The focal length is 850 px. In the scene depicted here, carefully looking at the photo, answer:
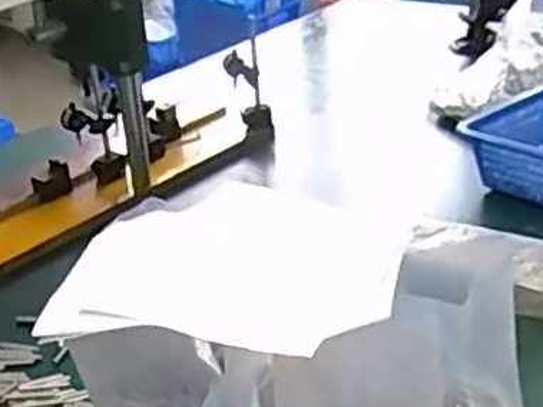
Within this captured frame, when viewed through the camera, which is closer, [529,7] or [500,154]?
[500,154]

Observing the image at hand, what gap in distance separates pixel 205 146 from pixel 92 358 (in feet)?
2.835

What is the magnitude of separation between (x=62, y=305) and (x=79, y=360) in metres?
0.093

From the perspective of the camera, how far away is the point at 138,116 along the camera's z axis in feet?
4.572

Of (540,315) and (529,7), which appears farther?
(529,7)

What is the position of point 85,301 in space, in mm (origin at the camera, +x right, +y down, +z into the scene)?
(-160, 84, 715)

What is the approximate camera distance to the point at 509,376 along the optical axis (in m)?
0.764

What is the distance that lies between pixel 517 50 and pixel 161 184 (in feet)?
2.281

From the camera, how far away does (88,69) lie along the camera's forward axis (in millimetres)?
1406

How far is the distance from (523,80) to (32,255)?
863 mm

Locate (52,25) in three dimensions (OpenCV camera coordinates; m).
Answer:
(-0.348, -0.281, 1.346)

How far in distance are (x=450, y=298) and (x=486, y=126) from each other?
2.547 ft

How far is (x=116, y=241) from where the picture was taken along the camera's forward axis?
81.6 centimetres

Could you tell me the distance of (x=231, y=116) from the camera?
1.680 meters

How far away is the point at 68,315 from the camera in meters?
0.695

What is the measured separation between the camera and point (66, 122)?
1421 millimetres

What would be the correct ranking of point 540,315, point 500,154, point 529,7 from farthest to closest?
point 529,7 > point 500,154 > point 540,315

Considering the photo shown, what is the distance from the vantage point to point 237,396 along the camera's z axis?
59.3cm

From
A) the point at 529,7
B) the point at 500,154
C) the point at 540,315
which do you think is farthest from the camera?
the point at 529,7

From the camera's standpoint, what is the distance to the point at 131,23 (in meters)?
1.267

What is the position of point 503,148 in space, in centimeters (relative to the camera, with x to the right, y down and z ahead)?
(33.9, -7.9, 132.6)

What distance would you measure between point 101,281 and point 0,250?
24.07 inches

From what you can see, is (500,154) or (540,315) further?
(500,154)
